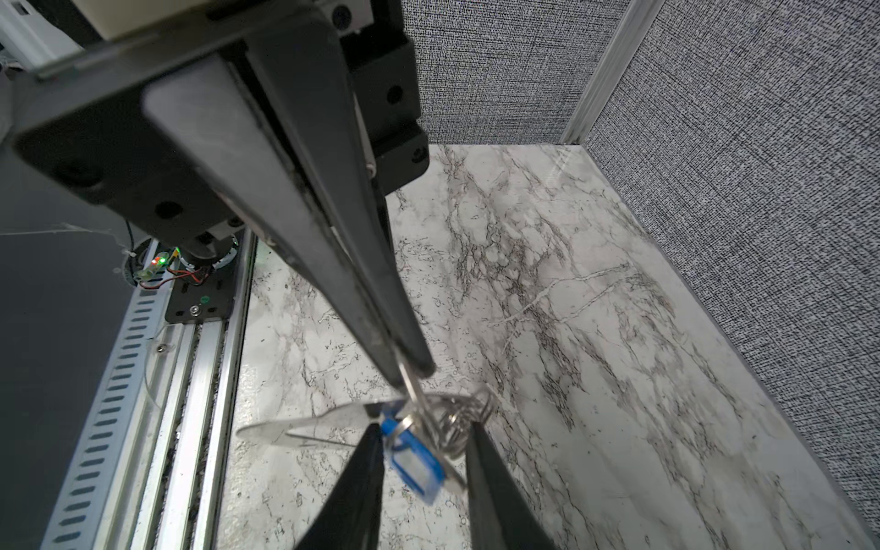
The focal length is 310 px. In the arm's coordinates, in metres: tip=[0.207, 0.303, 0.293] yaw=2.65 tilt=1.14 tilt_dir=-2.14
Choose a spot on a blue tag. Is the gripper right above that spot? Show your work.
Blue tag: pixel (411, 459)
Going straight down, the gripper lands at: (423, 439)
Offset right in the picture ≈ -0.005 m
Offset up in the picture ≈ -0.007 m
Picture right, in the arm's axes = (cos(yaw), sin(yaw)) = (cos(2.65), sin(2.65)) = (-0.882, 0.472)
Picture up, in the arm's axes = (-sin(yaw), cos(yaw)) = (-0.472, -0.882)
Move = offset right × picture right + offset up × picture up = -0.005 × (-0.882, 0.472) + (-0.007) × (-0.472, -0.882) = (0.008, 0.004) m
New position = tip + move = (0.207, 0.303) + (0.008, 0.004) = (0.215, 0.307) m
Distance to move = √(0.008² + 0.004²) = 0.009 m
Lined up (within 0.02 m)? 0.009 < 0.02, so yes
